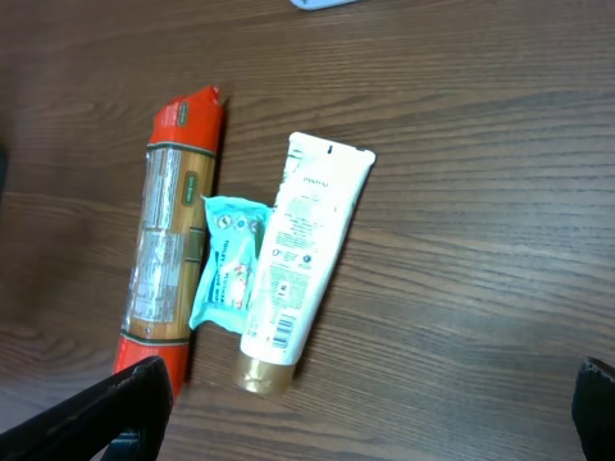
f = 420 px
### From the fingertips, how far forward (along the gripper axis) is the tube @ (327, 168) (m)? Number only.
0.268

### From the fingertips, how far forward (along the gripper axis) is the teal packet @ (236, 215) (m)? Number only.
0.273

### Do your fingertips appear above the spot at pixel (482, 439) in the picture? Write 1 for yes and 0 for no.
1

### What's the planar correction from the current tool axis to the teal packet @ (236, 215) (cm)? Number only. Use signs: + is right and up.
(-12.3, -7.4)

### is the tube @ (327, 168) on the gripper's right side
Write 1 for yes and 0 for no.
0

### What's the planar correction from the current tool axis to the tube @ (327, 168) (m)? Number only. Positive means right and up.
(-0.038, -0.028)

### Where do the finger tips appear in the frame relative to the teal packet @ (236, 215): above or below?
below

